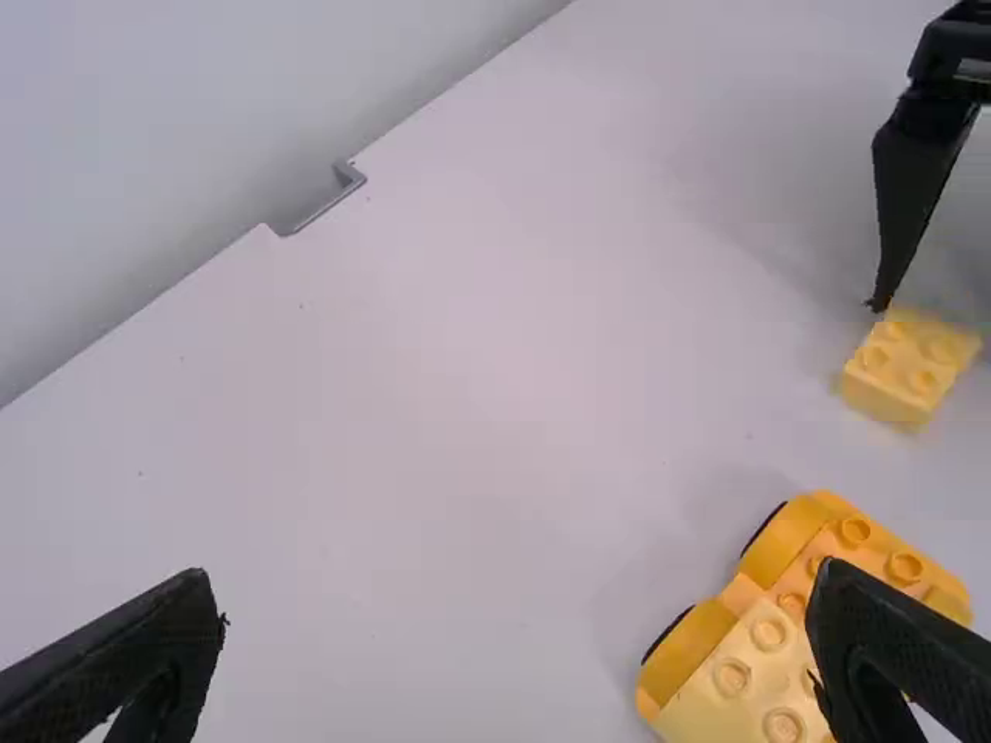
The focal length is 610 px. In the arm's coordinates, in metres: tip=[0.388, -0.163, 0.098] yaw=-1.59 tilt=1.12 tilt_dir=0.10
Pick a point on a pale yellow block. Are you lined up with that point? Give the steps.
Pale yellow block: pixel (748, 695)
Spot straight below the gripper: (607, 717)
Gap right in the picture ≈ 0.041 m
Gap up in the picture ≈ -0.002 m
Picture right, in the arm's axes = (cos(yaw), sin(yaw)) = (cos(-1.59), sin(-1.59)) = (-0.019, -1.000)
Picture up, in the arm's axes = (-sin(yaw), cos(yaw)) = (1.000, -0.019)
Move = gap right * picture right + gap up * picture up = 0.041 * (-0.019, -1.000) + (-0.002) * (1.000, -0.019) = (-0.003, -0.041) m
Target = tip + move = (0.388, -0.163) + (-0.003, -0.041) = (0.385, -0.204) m
Length of the move = sqrt((-0.003)^2 + (-0.041)^2) = 0.041 m
Lined up (within 0.02 m)? 0.041 >= 0.02, so no
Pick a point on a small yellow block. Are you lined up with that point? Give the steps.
Small yellow block: pixel (900, 375)
Spot straight below the gripper: (607, 717)
Gap right in the picture ≈ 0.119 m
Gap up in the picture ≈ 0.101 m
Picture right, in the arm's axes = (cos(yaw), sin(yaw)) = (cos(-1.59), sin(-1.59)) = (-0.019, -1.000)
Picture up, in the arm's axes = (-sin(yaw), cos(yaw)) = (1.000, -0.019)
Move = gap right * picture right + gap up * picture up = 0.119 * (-0.019, -1.000) + 0.101 * (1.000, -0.019) = (0.099, -0.121) m
Target = tip + move = (0.388, -0.163) + (0.099, -0.121) = (0.487, -0.284) m
Length of the move = sqrt(0.099^2 + (-0.121)^2) = 0.156 m
Lined up (within 0.02 m)? 0.156 >= 0.02, so no
